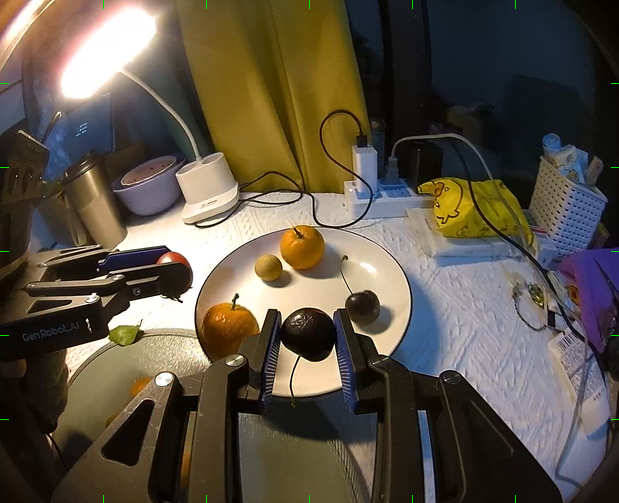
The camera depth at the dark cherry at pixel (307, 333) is 10 centimetres.
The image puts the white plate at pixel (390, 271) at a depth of 20 centimetres.
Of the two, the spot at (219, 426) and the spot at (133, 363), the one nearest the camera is the spot at (219, 426).
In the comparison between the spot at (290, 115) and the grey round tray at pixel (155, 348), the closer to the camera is the grey round tray at pixel (155, 348).
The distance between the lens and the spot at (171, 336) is 19 centimetres.
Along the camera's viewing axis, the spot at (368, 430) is 12 centimetres out.
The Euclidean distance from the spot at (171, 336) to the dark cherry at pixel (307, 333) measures 16 centimetres.
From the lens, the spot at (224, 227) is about 32 centimetres away.
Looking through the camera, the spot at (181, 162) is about 35 centimetres away.
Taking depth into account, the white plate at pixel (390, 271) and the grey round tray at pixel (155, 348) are 23 centimetres apart.
